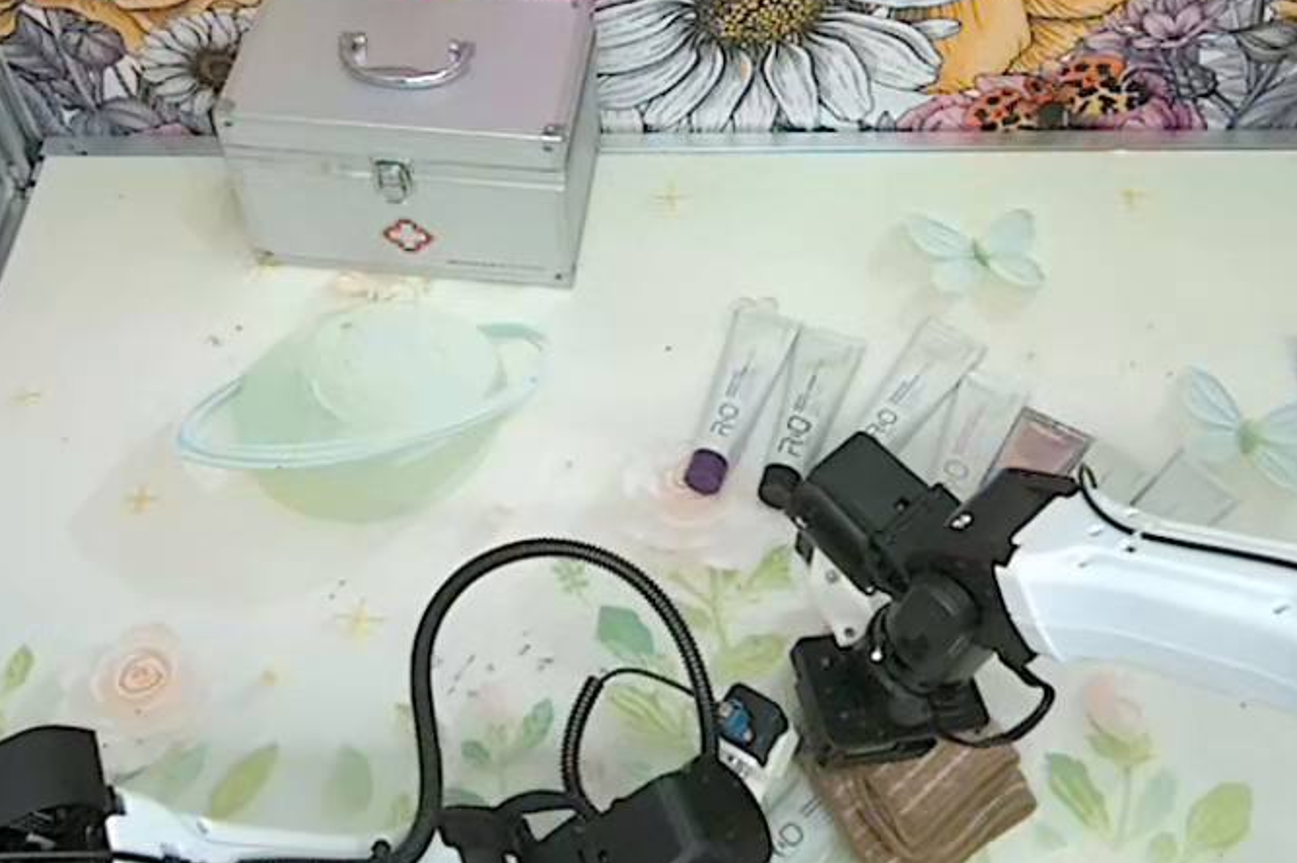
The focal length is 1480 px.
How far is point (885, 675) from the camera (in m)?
0.779
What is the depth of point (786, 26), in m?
1.184
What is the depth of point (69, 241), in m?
1.171
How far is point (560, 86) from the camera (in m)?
1.060
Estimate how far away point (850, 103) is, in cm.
125.9
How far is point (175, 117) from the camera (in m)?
1.265
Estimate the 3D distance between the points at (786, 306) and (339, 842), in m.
0.638
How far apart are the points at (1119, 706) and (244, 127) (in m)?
0.700
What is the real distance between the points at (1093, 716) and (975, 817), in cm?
10.7
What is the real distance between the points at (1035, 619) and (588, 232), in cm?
60.8
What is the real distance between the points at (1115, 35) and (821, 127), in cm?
25.2
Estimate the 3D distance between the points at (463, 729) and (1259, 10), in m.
0.819
